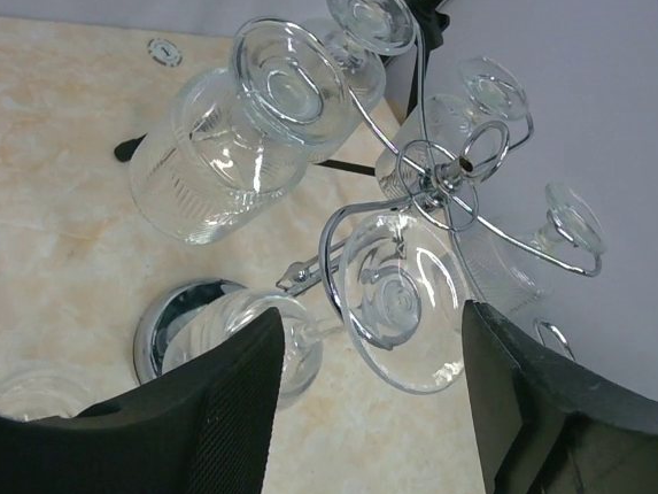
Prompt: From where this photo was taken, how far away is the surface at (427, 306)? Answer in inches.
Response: 7.5 inches

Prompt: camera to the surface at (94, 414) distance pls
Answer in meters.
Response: 0.075 meters

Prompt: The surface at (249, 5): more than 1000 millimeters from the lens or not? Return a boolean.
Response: false

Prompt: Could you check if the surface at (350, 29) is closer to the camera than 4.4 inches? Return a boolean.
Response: false

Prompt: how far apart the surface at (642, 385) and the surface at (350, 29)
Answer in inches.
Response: 28.4 inches

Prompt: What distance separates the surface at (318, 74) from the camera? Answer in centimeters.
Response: 21.8 centimeters

